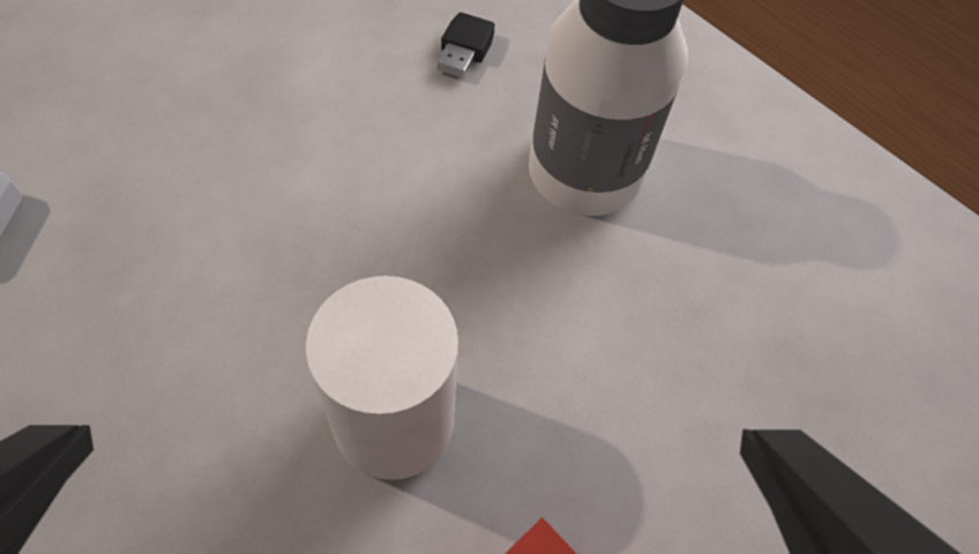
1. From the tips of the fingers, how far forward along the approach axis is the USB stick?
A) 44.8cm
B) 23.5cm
B
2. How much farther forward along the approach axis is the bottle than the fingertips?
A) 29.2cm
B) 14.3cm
B
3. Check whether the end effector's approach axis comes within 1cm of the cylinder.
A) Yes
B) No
B
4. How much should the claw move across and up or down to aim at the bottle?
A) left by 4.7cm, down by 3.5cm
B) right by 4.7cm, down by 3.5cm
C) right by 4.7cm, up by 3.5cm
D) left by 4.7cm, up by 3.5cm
C
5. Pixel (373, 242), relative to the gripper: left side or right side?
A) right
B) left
B
